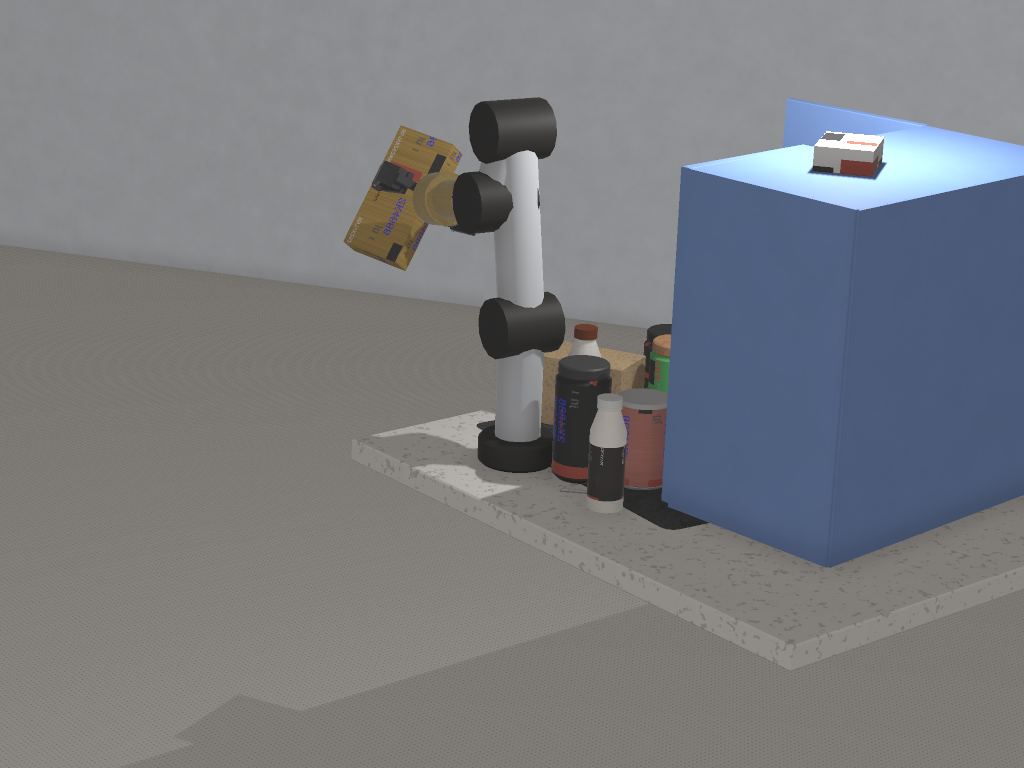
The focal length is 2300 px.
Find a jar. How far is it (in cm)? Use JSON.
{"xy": [576, 413], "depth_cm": 279.9}
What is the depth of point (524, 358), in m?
2.83
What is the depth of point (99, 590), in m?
4.06
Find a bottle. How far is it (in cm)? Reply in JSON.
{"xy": [607, 456], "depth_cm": 271.7}
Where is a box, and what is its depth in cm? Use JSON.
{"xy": [395, 213], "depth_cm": 306.6}
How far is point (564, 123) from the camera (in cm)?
567.3
